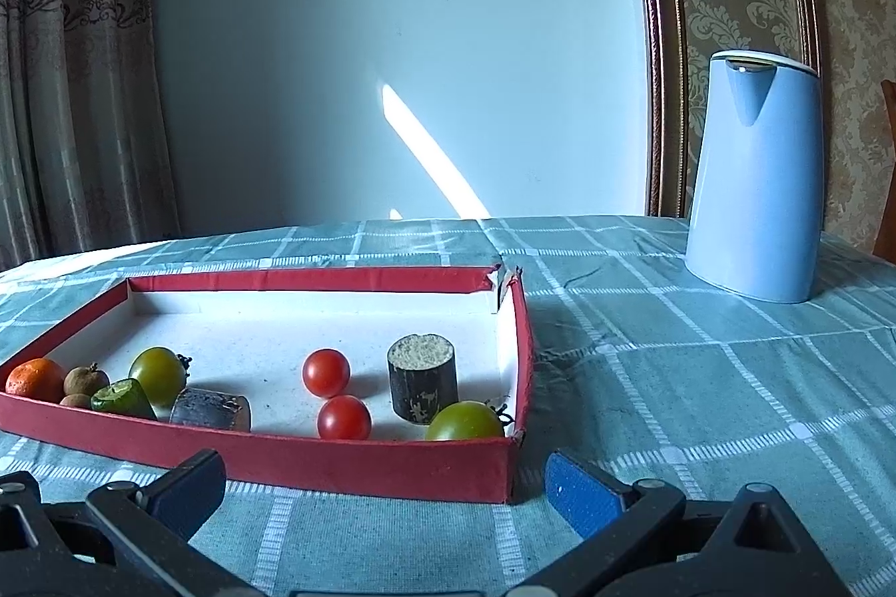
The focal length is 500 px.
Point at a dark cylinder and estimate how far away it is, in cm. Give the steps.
Pixel: (423, 379)
Opposite edges: (389, 382), (456, 376)
Size in pixels = sqrt((456 - 389)^2 + (382 - 376)^2) = 67 px
Actual size: about 3.2 cm
Distance = focal length * actual size / size in pixels = 500 * 3.2 / 67 = 23.9 cm
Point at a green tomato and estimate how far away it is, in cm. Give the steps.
Pixel: (463, 420)
Opposite edges: (431, 422), (498, 417)
Size in pixels = sqrt((498 - 431)^2 + (422 - 417)^2) = 67 px
Actual size: about 2.7 cm
Distance = focal length * actual size / size in pixels = 500 * 2.7 / 67 = 20.1 cm
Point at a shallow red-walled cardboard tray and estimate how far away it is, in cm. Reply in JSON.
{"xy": [475, 472], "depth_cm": 18.4}
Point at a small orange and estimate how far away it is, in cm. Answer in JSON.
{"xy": [38, 379], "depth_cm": 24.3}
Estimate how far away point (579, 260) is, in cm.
45.6
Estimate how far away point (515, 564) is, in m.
0.16
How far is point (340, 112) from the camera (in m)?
1.08
